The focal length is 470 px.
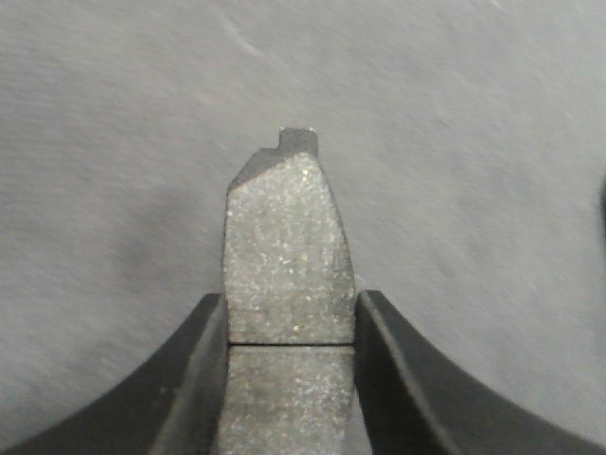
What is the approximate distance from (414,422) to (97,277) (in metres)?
0.099

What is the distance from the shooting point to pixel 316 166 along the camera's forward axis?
119 mm

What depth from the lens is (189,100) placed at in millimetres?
161

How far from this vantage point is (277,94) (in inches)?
7.00

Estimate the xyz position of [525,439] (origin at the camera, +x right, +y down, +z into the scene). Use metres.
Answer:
(0.030, 0.030, 0.061)

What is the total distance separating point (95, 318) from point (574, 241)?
0.747ft

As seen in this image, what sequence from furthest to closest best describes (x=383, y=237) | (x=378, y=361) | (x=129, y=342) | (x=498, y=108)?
(x=498, y=108) → (x=383, y=237) → (x=129, y=342) → (x=378, y=361)

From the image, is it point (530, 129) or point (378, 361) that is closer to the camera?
point (378, 361)

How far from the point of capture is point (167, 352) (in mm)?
87

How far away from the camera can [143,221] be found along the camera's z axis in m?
0.144

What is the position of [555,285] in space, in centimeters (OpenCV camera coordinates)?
(12.7, 3.8, 22.8)

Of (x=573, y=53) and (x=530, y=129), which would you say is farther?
(x=573, y=53)

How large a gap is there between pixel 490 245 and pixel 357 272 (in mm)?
74

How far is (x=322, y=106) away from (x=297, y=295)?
9.5 centimetres

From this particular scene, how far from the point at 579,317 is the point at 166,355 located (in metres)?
0.221

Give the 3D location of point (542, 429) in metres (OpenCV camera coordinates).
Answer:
(0.034, 0.030, 0.064)

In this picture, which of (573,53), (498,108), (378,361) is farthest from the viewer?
(573,53)

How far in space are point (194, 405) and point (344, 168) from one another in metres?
0.121

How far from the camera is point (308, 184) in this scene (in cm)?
11.8

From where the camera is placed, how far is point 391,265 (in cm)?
18.6

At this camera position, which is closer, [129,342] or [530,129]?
[129,342]

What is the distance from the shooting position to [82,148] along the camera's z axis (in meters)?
0.142

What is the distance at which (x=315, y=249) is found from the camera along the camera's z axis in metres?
0.117
